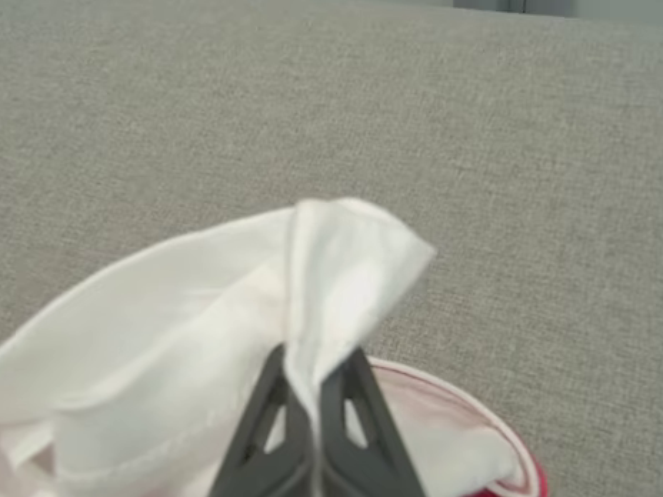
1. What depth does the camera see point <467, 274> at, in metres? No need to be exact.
0.22 metres.
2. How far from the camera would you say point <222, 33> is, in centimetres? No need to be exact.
32 centimetres.
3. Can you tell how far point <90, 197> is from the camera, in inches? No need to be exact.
11 inches.
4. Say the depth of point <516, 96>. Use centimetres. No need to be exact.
26 centimetres.
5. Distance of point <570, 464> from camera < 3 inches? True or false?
False.
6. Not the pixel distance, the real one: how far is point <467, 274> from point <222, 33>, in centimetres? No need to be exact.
17 centimetres.
